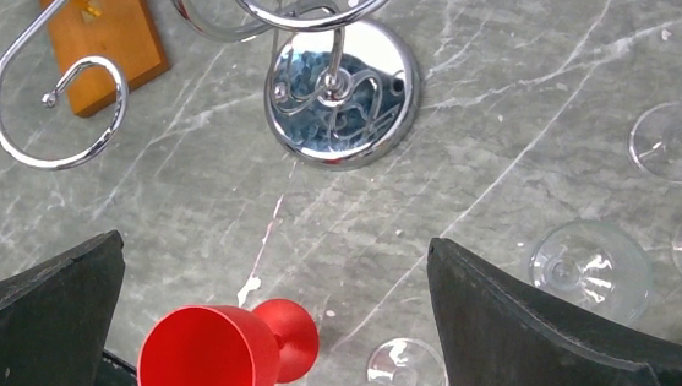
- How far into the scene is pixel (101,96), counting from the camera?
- 549mm
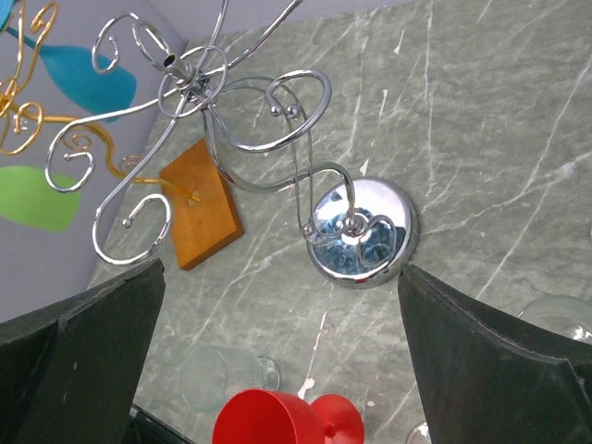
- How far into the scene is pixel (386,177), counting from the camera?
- 533mm
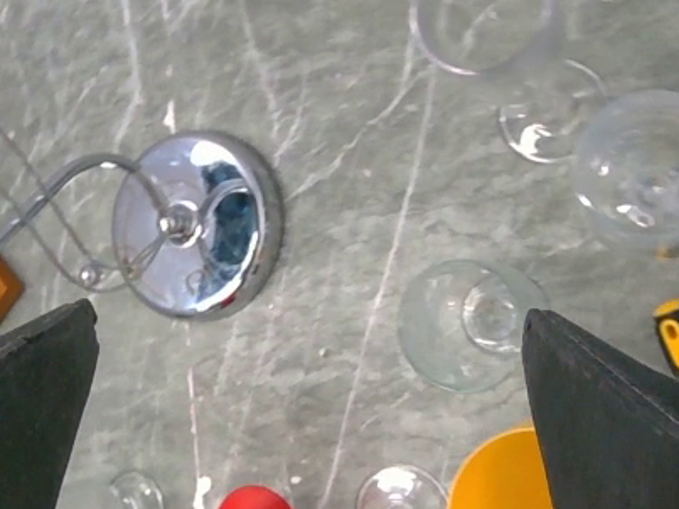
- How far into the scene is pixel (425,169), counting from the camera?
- 500mm
